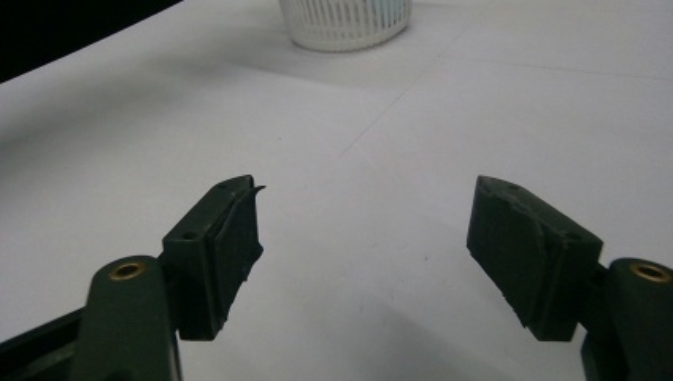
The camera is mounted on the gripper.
1. So how far away from us is the point at [500, 194] in this picture?
Looks like 87 mm.
2. Along the viewing direction, how far away is the point at [242, 200]?
Looks like 85 mm.
3. The point at [273, 280] closer than 78 mm to the lens?
no
4. depth from camera for the point at [78, 143]
About 284 mm from the camera.
